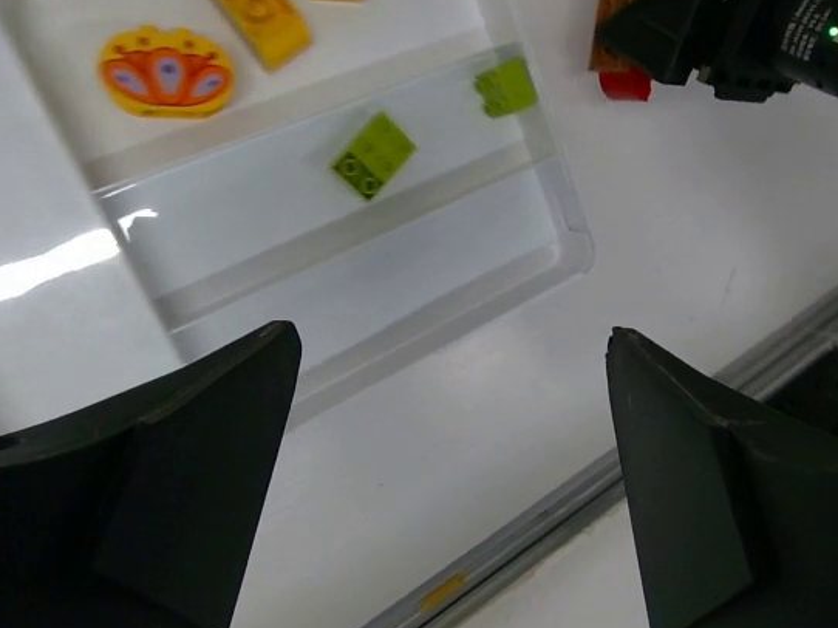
1. teleop here, will the wider lime green brick located at column 379, row 152 fit between the pads at 2 cm open? (Y/N)
N.
2. What depth would a depth sensor at the camera report for the wider lime green brick located at column 379, row 152 in centimetres?
Around 36.7 cm.
3. Guess the length of the wider lime green brick located at column 379, row 152. In centimetres, please.
Around 4.6 cm.
